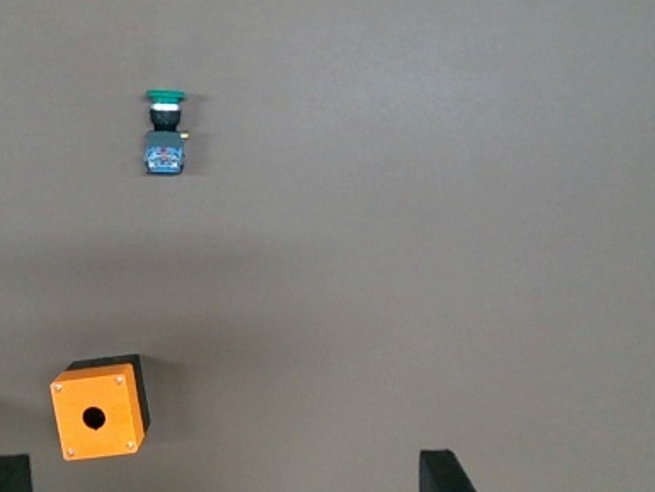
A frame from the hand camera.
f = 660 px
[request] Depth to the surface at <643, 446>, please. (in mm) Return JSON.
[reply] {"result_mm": 703}
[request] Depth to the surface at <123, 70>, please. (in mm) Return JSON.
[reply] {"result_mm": 618}
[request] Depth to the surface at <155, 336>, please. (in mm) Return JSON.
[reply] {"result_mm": 659}
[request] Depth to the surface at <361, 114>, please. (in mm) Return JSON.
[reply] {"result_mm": 637}
